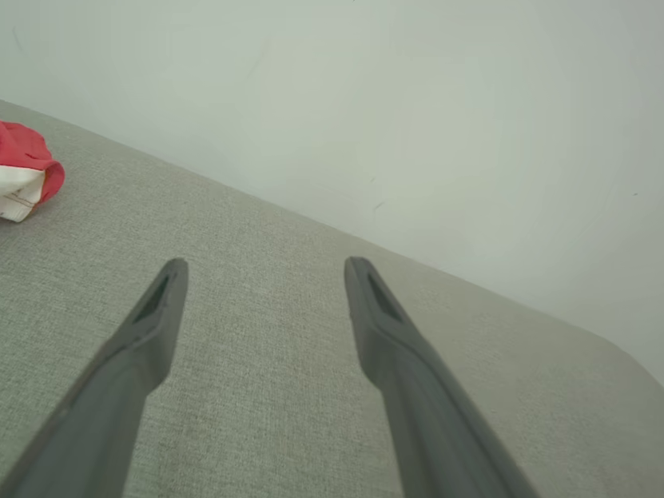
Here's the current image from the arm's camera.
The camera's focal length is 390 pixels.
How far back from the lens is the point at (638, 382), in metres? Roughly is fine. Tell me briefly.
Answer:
From the viewpoint of this photo, the point at (638, 382) is 0.59 m away.
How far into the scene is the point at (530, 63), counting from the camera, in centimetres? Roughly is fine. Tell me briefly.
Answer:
The point at (530, 63) has a depth from the camera of 61 cm.
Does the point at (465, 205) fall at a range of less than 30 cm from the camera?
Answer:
No.
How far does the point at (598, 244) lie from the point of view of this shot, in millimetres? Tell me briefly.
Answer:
The camera is separated from the point at (598, 244) by 785 mm.
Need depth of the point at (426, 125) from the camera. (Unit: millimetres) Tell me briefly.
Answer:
The distance between the lens and the point at (426, 125) is 627 mm.
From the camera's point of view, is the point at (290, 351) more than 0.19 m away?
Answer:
Yes.
